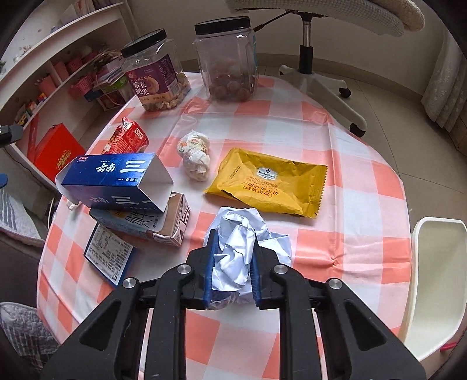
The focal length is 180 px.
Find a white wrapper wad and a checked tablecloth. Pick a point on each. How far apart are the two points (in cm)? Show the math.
White wrapper wad: at (195, 157), depth: about 20.7 cm
Checked tablecloth: at (335, 140), depth: about 22.2 cm
Difference across the image: about 19.4 cm
Depth difference = 22.2 - 20.7 = 1.5 cm
Total distance = sqrt(difference across the image^2 + depth difference^2) = sqrt(19.4^2 + 1.5^2) = 19.5 cm
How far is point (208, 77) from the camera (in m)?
0.276
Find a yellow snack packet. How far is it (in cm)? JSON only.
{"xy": [268, 184], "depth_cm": 20.3}
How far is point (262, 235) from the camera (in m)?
0.128
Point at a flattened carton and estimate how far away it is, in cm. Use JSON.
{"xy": [145, 225], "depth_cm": 16.5}
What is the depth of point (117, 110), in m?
0.987
